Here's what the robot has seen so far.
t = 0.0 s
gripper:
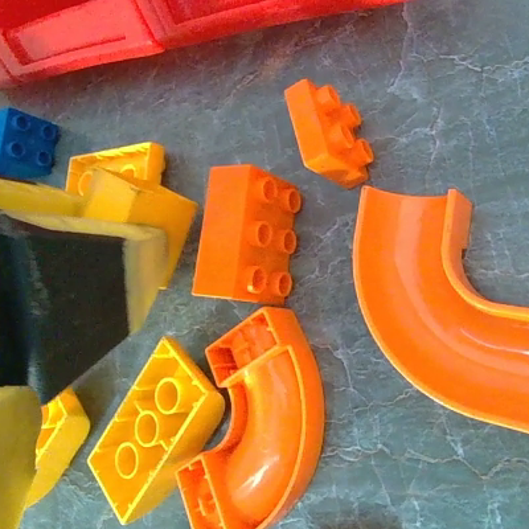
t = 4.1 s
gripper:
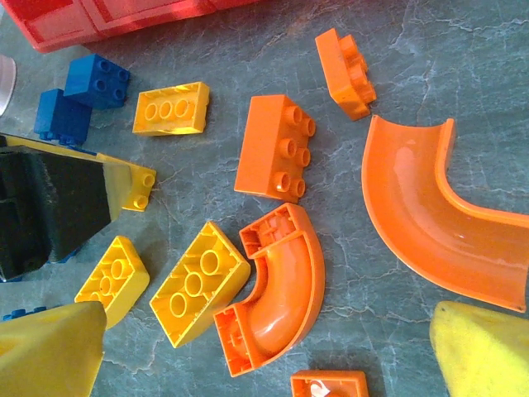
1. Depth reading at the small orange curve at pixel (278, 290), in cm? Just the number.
15.7
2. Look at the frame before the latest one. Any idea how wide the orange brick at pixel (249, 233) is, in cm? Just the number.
3.6
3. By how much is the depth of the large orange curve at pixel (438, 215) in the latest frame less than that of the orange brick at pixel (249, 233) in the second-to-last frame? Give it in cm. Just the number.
5.5
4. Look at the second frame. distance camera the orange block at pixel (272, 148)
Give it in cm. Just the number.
14.9
